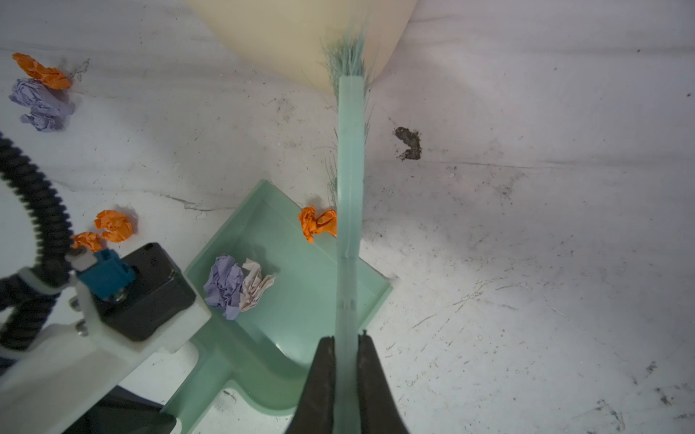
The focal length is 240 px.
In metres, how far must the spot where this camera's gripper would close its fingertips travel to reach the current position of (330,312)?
0.120

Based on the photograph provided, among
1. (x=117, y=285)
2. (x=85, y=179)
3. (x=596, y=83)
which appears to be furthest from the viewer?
(x=85, y=179)

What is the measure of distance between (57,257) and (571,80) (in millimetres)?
345

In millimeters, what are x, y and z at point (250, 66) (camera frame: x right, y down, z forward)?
(-93, -134, 244)

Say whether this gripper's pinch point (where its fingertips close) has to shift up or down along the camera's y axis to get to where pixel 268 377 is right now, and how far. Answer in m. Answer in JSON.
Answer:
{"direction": "down", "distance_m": 0.078}

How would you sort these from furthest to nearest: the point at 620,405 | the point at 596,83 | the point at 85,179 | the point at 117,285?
1. the point at 85,179
2. the point at 596,83
3. the point at 620,405
4. the point at 117,285

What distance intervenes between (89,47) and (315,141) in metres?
0.284

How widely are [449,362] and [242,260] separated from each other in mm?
193

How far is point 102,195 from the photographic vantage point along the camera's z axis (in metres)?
0.250

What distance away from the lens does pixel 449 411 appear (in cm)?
19.2

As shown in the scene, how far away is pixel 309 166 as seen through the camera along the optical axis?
0.226 metres

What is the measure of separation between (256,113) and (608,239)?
31.5 centimetres

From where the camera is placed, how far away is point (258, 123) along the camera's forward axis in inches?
9.32

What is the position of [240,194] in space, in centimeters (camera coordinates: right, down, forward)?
(-9.7, -1.3, 23.1)

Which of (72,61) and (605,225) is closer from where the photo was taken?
(605,225)

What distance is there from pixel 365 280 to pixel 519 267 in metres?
0.124

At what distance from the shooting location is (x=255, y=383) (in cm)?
18.8

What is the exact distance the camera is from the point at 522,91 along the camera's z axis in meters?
0.210

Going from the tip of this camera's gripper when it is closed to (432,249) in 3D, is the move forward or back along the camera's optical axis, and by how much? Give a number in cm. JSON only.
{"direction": "forward", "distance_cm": 11.1}

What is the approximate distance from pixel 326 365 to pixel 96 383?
4.30 inches

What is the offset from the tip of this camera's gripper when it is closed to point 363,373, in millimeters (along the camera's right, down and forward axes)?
(7, -5, -21)

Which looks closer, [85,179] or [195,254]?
[195,254]

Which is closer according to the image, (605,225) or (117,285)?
(117,285)

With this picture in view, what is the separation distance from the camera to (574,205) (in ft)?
0.644

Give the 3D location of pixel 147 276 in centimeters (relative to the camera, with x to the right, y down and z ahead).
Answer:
(-9.3, 3.0, 11.6)

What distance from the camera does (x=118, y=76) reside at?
263mm

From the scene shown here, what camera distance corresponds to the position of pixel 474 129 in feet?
0.694
